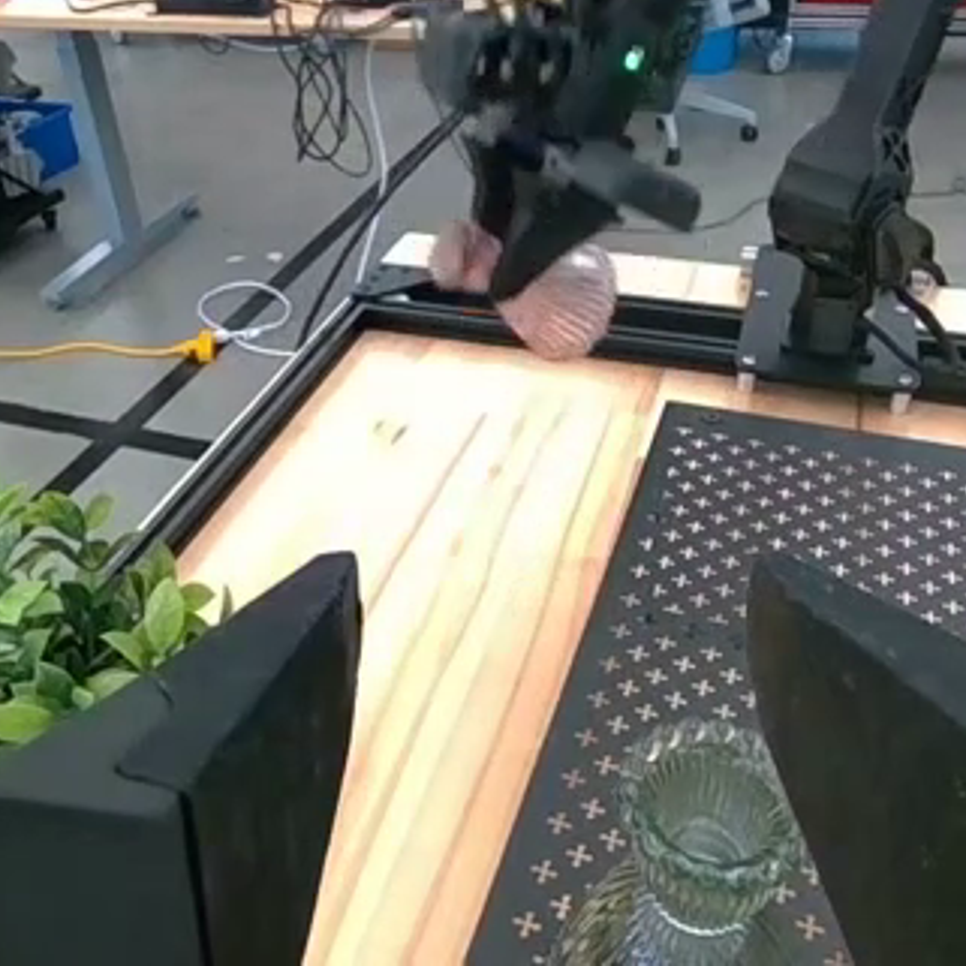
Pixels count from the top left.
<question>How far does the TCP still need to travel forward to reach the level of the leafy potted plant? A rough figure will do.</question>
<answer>9 inches</answer>
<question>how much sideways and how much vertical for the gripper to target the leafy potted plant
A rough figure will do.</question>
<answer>7 inches to the left, 6 inches down</answer>
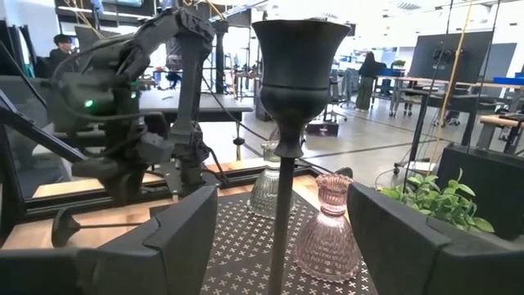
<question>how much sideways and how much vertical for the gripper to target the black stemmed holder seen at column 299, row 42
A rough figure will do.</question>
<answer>0 inches to the right, 2 inches up</answer>
